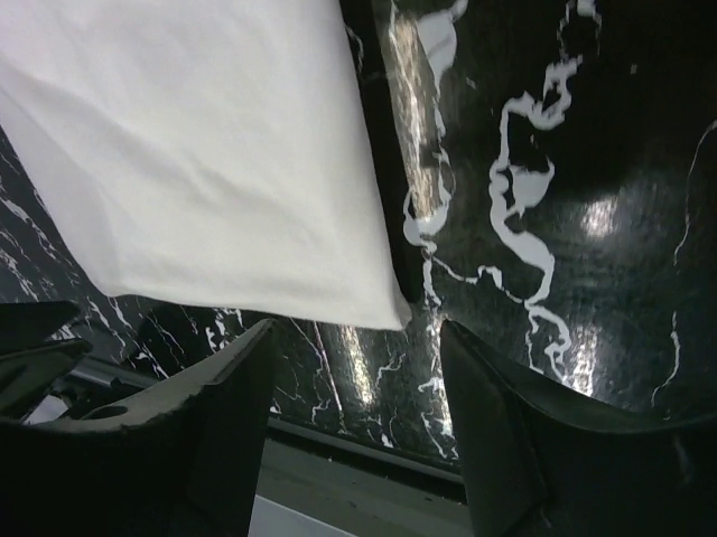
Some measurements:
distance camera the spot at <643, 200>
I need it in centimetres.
15.1 cm.
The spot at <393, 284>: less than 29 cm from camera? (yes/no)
Yes.
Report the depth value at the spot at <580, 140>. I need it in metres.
0.148 m.
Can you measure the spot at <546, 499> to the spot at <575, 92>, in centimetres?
12.7 cm.
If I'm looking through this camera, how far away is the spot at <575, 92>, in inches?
5.6 in.
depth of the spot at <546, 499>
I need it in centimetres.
6.6 cm.
